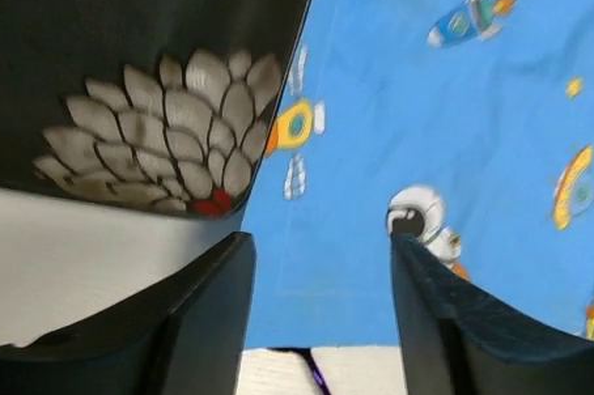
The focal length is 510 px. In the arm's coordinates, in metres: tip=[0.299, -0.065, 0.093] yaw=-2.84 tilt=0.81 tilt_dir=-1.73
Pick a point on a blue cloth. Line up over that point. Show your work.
Blue cloth: pixel (506, 62)
Going straight down, the gripper lands at: (254, 197)
Error right in the picture ≈ 0.156 m
Error up in the picture ≈ 0.058 m
Picture right, in the arm's axes = (cos(yaw), sin(yaw)) = (cos(-2.84), sin(-2.84)) = (-0.955, -0.297)
Picture up, in the arm's axes = (-sin(yaw), cos(yaw)) = (0.297, -0.955)
Move = error right · picture right + error up · picture up = 0.156 · (-0.955, -0.297) + 0.058 · (0.297, -0.955) = (-0.132, -0.102) m
Target = tip + move = (0.299, -0.065) + (-0.132, -0.102) = (0.167, -0.167) m
Length of the move = √((-0.132)² + (-0.102)²) = 0.167 m
Lined up before the move (within 0.02 m)? 0.167 ≥ 0.02, so no
